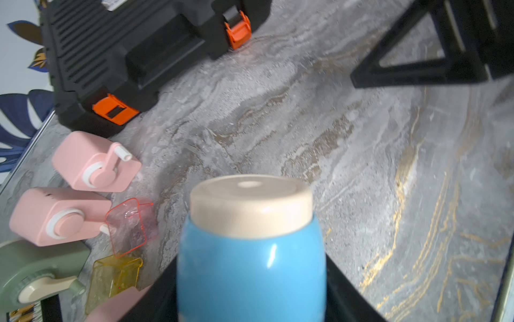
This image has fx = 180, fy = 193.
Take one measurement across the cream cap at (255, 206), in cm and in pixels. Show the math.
Real size ≈ 4.6 cm
Edges: (189, 206), (313, 206)
Size in pixels = 313 - 189 = 124 px
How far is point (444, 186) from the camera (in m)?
0.199
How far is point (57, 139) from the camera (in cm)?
35.1
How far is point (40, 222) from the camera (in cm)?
21.5
